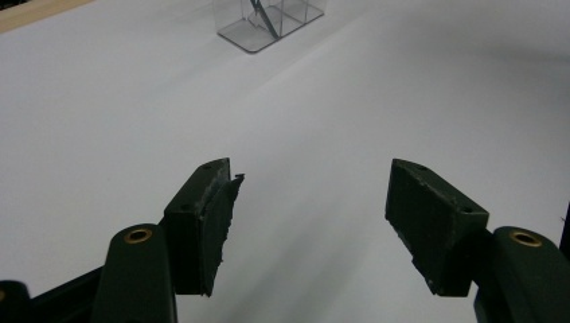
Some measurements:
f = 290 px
### What's the front-to-back distance from the spot at pixel column 324, row 181 to the spot at pixel column 281, row 104, relative to the camera (inches)?
The depth gap between the spot at pixel column 324, row 181 and the farther spot at pixel column 281, row 104 is 1.7in.

### What's the front-to-back distance from the spot at pixel column 554, row 164 to the spot at pixel column 147, row 41, relative to the camera (inches)?
The depth gap between the spot at pixel column 554, row 164 and the farther spot at pixel column 147, row 41 is 2.6in.

### Less than 5in between the lens and the spot at pixel column 11, row 146? True or false?
false

### How far is the spot at pixel column 46, row 207 from where the picture was taken (inches)?
From where the picture was taken, the spot at pixel column 46, row 207 is about 7.7in away.

### Judge whether the spot at pixel column 253, row 120 lies more than 5.5in away from the camera. True or false?
true

### Please estimate how far the spot at pixel column 11, row 146 lies from the spot at pixel column 147, row 41. I need it in inches.
The spot at pixel column 147, row 41 lies at a distance from the spot at pixel column 11, row 146 of about 6.2in.

